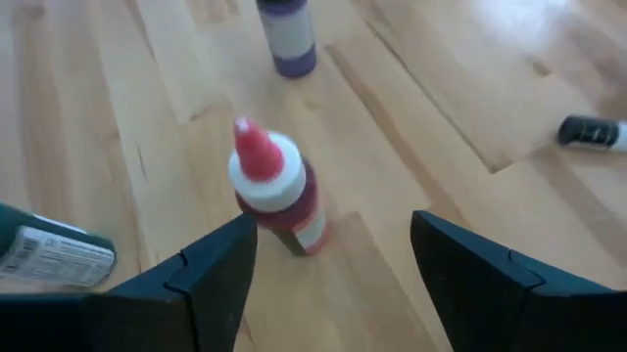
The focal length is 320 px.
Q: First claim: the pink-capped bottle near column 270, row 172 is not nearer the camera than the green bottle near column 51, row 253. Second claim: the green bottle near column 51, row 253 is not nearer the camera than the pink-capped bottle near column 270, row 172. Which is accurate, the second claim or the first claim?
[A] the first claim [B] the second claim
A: [B] the second claim
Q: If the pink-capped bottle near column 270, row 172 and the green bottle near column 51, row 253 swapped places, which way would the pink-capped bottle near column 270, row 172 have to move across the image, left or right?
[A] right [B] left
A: [B] left
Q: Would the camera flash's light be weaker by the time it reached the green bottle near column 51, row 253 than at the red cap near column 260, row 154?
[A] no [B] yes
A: [B] yes
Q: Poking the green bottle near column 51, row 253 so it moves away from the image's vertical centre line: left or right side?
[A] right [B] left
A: [A] right
